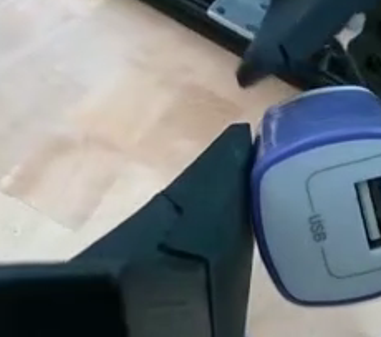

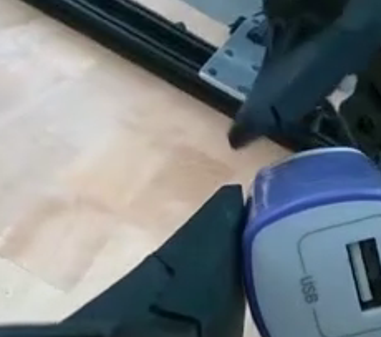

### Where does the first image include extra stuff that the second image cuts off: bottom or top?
bottom

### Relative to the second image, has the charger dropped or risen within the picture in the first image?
risen

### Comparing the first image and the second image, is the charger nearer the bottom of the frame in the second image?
yes

